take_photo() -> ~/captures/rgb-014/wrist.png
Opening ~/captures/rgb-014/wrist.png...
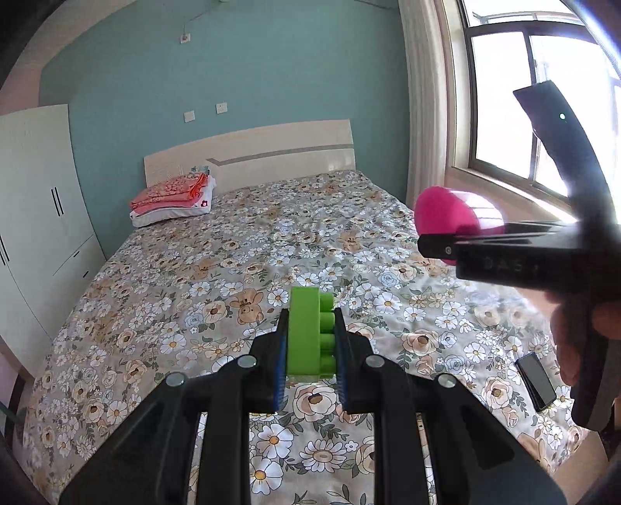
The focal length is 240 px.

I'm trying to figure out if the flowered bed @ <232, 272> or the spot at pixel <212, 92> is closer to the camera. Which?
The flowered bed @ <232, 272>
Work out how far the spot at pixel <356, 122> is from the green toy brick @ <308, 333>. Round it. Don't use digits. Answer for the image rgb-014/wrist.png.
Two hundred seven centimetres
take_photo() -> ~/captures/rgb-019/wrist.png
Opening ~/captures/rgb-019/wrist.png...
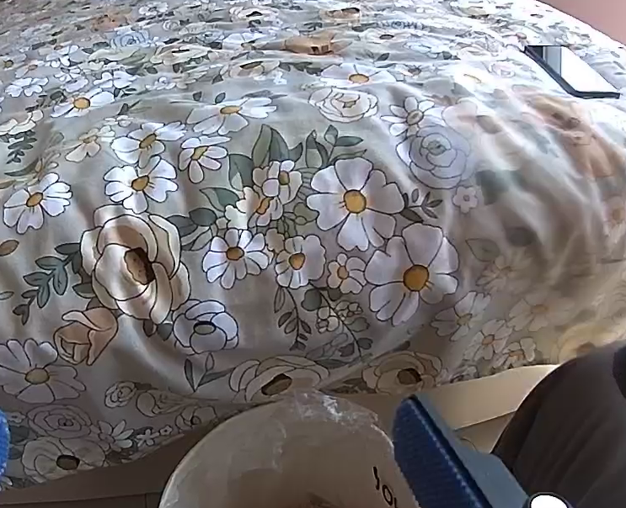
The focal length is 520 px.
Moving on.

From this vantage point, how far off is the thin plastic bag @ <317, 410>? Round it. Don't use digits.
Forty-six centimetres
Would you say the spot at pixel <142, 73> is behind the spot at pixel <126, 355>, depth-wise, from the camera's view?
Yes
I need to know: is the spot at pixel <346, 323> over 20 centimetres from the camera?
Yes
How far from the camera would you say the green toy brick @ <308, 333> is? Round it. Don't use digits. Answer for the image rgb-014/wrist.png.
Ten centimetres
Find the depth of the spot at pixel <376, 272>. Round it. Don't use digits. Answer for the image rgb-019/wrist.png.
Forty centimetres
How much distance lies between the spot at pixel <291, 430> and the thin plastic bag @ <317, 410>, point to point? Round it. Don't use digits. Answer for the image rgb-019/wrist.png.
Three centimetres
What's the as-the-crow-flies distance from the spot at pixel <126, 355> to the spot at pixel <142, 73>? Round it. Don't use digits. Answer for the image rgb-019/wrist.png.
Forty-two centimetres
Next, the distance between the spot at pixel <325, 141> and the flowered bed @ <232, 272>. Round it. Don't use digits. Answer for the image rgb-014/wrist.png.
One hundred forty-two centimetres
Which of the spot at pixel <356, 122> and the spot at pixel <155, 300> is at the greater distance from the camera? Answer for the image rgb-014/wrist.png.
The spot at pixel <356, 122>
